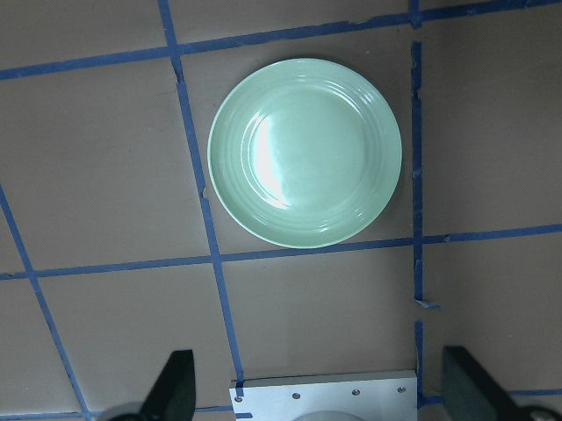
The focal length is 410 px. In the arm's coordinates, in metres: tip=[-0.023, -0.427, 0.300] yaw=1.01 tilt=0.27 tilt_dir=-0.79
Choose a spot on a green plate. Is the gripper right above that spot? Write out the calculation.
Green plate: at (306, 152)
Going straight down, the gripper lands at: (311, 165)
Offset right in the picture: about -0.005 m
Offset up in the picture: about 0.014 m
Picture right, in the arm's axes = (cos(yaw), sin(yaw)) = (cos(1.01), sin(1.01)) = (0.532, 0.847)
Picture up, in the arm's axes = (-sin(yaw), cos(yaw)) = (-0.847, 0.532)
Move = offset right * picture right + offset up * picture up = -0.005 * (0.532, 0.847) + 0.014 * (-0.847, 0.532) = (-0.015, 0.003) m
New position = tip + move = (-0.023, -0.427) + (-0.015, 0.003) = (-0.038, -0.424) m
Length of the move = sqrt((-0.015)^2 + 0.003^2) = 0.015 m
Lined up (within 0.02 m)? 0.015 < 0.02, so yes
